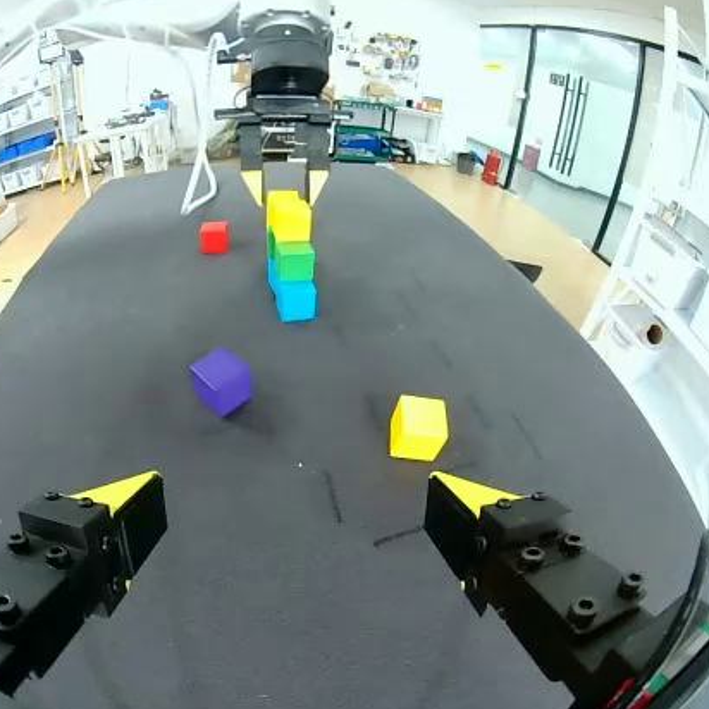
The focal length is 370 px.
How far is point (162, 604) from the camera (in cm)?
14.4
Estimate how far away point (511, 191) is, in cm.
345.9
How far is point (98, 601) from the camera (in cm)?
5.4
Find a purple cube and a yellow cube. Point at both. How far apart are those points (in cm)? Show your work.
Purple cube: at (222, 376), depth ≈ 22.9 cm
Yellow cube: at (419, 424), depth ≈ 20.8 cm
Gap in the image plane ≈ 12.4 cm
Depth gap = 22.9 − 20.8 = 2.1 cm
Distance = √(gap in the image plane² + depth gap²) = √(12.4² + 2.1²) = 12.6 cm
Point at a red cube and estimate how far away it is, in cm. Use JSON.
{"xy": [215, 233], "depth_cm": 40.1}
